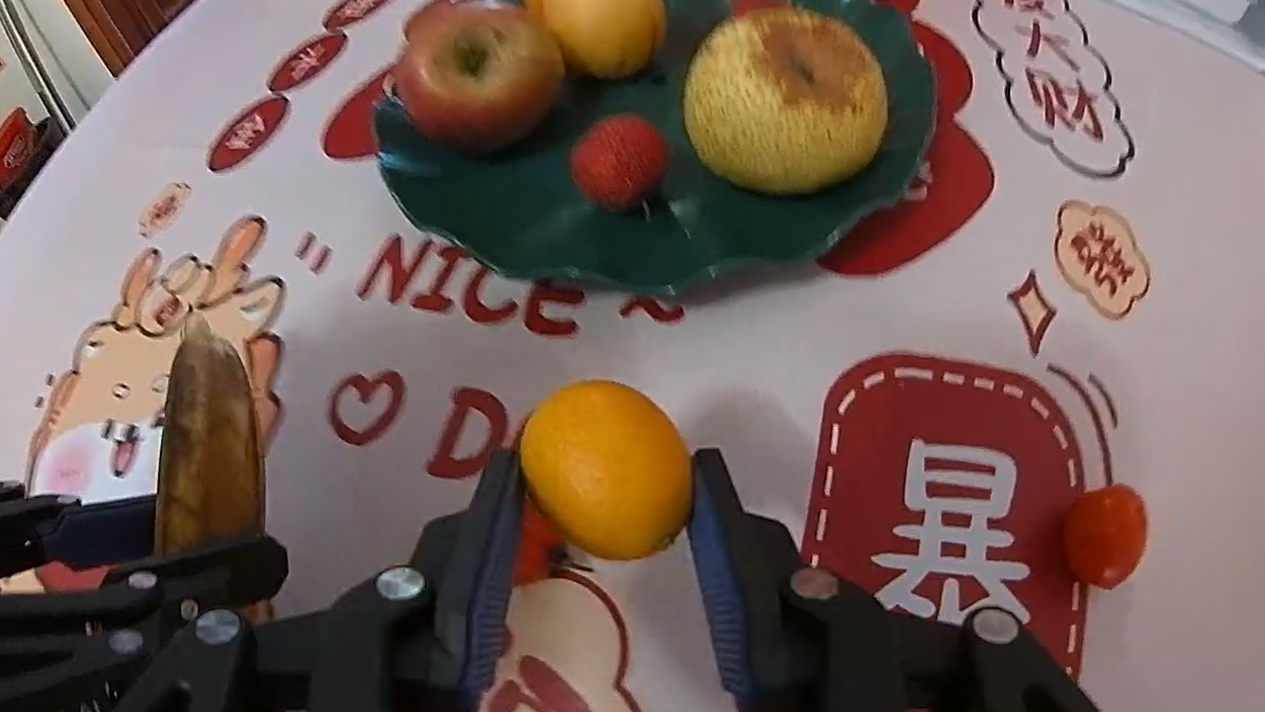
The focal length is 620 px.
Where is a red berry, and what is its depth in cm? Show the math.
Pixel: (618, 160)
Edges: (585, 196), (654, 127)
Apparent span = √((654 - 585)² + (196 - 127)²) = 98 px
Physical span ≈ 3.4 cm
Distance = focal length × physical span / apparent span = 620 × 3.4 / 98 = 21.5 cm
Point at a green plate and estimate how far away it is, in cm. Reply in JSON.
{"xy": [500, 226], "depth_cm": 22.0}
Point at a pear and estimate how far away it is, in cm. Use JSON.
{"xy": [790, 100], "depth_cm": 17.7}
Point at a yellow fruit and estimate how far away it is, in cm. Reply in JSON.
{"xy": [602, 12], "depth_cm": 23.4}
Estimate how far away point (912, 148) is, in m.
0.20
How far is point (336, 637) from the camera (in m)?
0.07
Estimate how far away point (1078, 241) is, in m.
0.19
